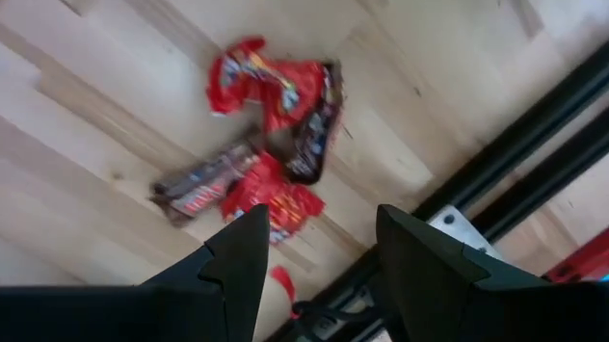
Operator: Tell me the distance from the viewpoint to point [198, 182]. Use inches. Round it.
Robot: about 9 inches
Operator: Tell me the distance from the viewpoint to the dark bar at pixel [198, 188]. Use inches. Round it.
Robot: about 9 inches
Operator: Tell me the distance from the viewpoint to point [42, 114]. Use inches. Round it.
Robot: about 8 inches
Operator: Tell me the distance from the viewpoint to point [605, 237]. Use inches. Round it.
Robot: about 13 inches
